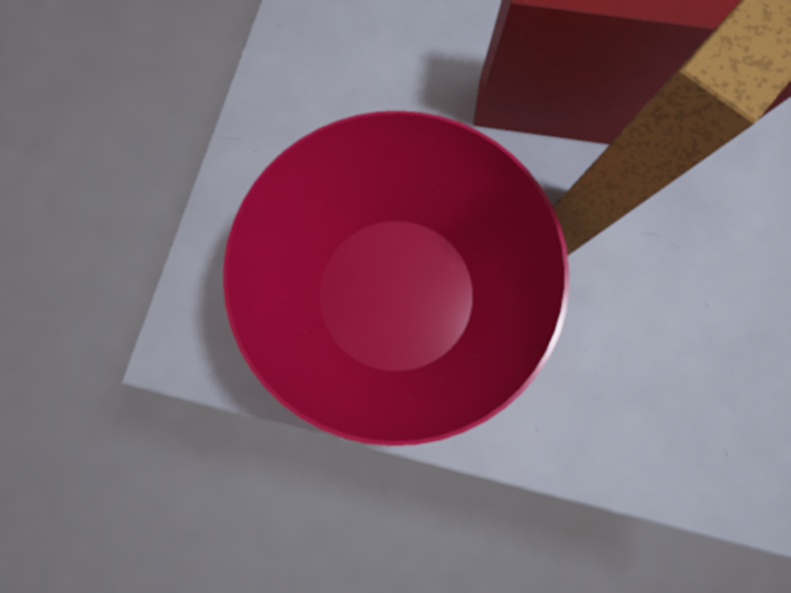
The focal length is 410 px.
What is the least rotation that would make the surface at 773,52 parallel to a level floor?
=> 0 degrees.
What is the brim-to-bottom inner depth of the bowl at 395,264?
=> 0.08 m.
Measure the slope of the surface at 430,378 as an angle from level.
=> 60 degrees.
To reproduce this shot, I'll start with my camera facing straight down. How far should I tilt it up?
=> 11 degrees.
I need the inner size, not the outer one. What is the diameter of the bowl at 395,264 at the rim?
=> 0.18 m.
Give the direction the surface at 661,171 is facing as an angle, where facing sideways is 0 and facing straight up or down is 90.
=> 0 degrees.
